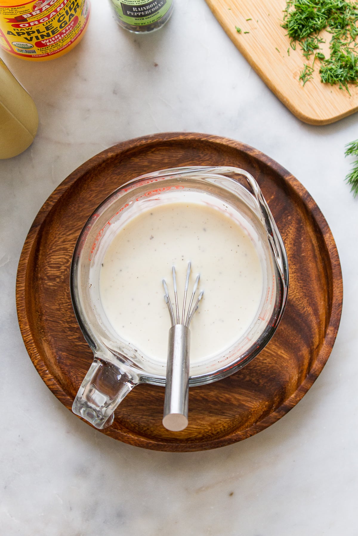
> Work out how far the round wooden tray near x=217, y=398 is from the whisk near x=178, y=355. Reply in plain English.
About 8.1 centimeters.
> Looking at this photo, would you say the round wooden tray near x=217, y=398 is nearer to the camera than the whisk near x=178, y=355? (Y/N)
N
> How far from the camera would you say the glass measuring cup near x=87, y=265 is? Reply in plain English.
47.5 centimeters or so.
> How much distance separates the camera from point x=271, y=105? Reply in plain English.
The depth is 53.7 centimeters.
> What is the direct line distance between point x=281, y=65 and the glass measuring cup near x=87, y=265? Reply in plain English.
Around 21.5 centimeters, point to point.
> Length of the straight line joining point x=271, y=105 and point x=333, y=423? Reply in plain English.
Around 24.9 centimeters.
